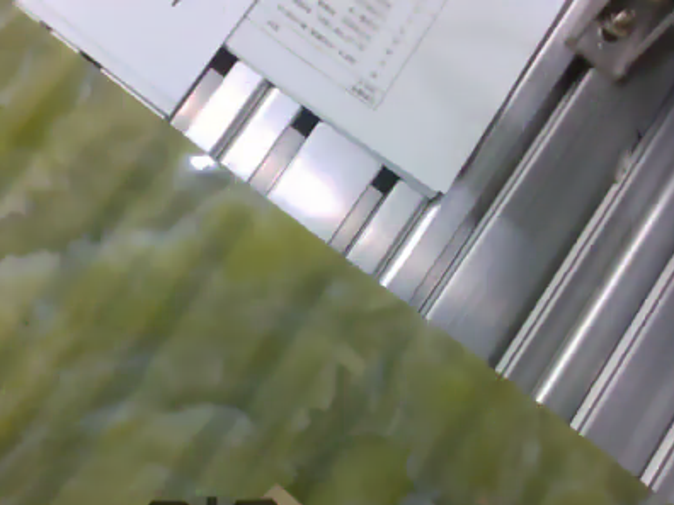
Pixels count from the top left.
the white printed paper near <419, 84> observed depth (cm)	32
